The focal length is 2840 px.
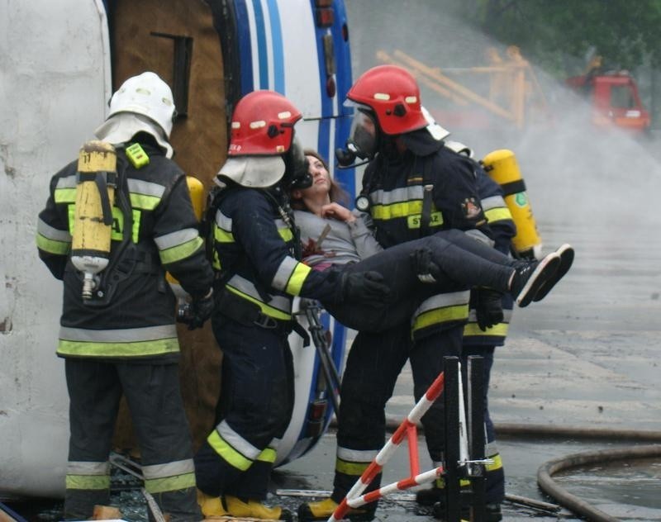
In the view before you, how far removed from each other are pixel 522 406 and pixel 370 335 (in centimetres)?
592

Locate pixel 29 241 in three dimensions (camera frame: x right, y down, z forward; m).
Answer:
(-1.22, -0.08, 11.56)

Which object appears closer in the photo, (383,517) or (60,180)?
(60,180)

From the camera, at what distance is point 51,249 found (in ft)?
35.8

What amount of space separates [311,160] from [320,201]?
0.19 meters

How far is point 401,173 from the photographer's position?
12.0 meters

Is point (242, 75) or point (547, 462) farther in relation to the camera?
point (547, 462)

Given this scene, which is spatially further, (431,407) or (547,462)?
(547,462)

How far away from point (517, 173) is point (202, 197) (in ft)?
7.23

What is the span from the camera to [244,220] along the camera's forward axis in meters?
11.2

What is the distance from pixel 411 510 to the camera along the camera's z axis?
13.0 m

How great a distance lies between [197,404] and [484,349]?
132cm

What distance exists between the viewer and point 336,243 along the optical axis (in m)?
12.2

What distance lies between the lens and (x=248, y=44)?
471 inches

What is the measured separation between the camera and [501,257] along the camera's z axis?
36.8 ft

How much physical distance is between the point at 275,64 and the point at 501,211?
1.29m

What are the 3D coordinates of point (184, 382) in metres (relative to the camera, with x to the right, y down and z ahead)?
(-0.66, 0.55, 12.78)

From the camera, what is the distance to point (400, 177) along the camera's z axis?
1200 cm

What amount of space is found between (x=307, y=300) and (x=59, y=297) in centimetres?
107

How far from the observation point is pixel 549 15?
2898 inches

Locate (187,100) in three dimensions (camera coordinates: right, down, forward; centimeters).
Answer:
(-63, -71, 1249)
